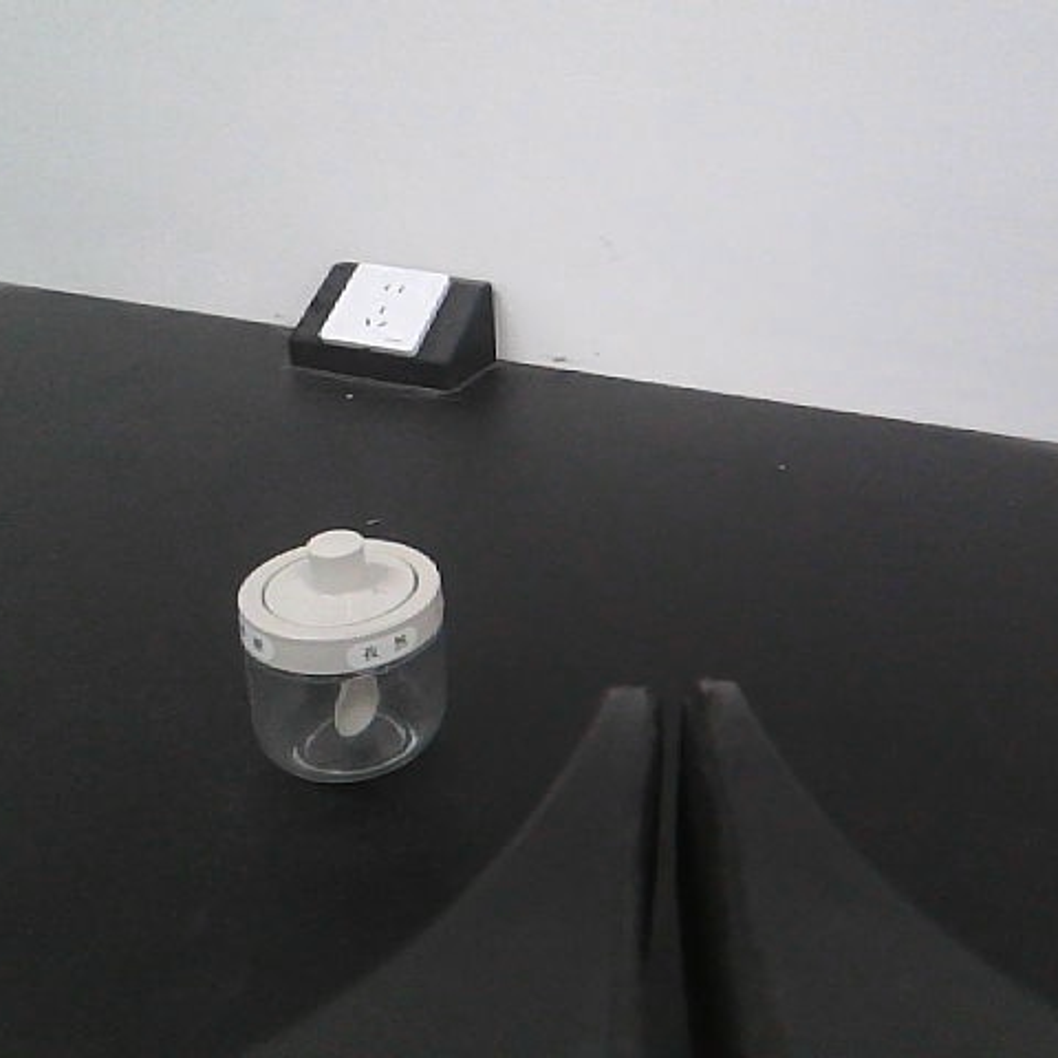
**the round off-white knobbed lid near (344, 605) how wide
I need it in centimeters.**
7.8 cm

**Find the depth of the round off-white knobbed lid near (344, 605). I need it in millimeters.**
428 mm

